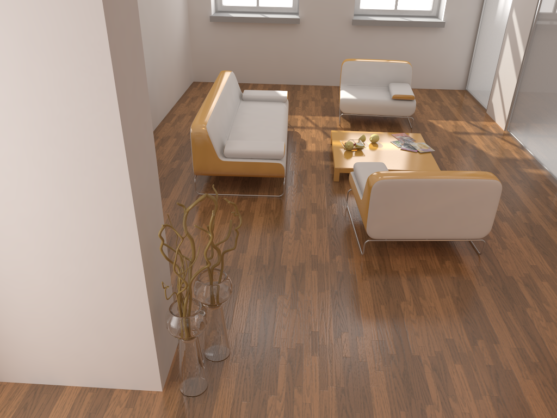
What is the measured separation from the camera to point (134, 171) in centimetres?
195

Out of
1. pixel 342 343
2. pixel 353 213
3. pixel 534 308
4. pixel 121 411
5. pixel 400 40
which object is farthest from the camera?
pixel 400 40

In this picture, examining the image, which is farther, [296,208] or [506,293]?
[296,208]

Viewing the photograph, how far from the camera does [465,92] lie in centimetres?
742

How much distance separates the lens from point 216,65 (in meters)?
7.57

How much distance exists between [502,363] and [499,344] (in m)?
0.15

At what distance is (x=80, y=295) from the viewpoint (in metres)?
2.22

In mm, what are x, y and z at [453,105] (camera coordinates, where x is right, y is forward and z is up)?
(2471, 6816, 1457)

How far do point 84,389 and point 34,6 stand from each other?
6.12 feet

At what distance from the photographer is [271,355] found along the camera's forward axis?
2735 mm

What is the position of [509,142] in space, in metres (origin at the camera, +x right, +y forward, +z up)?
(2.70, 5.62, 0.77)

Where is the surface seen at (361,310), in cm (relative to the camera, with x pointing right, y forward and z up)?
(53, 308, -65)

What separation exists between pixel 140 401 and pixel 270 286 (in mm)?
1140

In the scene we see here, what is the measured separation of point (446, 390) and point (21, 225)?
2.22m

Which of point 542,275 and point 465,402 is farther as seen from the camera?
point 542,275

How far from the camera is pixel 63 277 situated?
217 centimetres

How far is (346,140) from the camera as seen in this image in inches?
200

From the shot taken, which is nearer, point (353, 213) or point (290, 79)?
point (353, 213)

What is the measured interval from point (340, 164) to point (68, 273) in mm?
3023

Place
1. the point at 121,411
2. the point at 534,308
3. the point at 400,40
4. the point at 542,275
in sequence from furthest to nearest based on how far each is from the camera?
the point at 400,40, the point at 542,275, the point at 534,308, the point at 121,411

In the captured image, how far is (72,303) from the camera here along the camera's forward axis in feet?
7.37

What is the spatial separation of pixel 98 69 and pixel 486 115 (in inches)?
234

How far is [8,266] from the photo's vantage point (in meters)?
2.16
